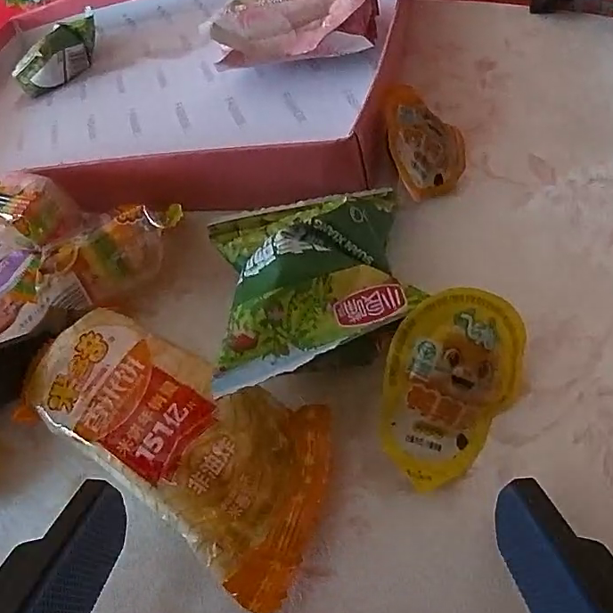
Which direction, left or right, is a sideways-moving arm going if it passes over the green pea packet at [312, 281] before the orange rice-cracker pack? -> left
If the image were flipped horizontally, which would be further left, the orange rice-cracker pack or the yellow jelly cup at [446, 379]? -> the yellow jelly cup
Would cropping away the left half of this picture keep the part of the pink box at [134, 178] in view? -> no
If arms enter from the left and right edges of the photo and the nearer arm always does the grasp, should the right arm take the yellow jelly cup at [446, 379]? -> yes
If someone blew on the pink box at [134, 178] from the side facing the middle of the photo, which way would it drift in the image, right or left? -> left
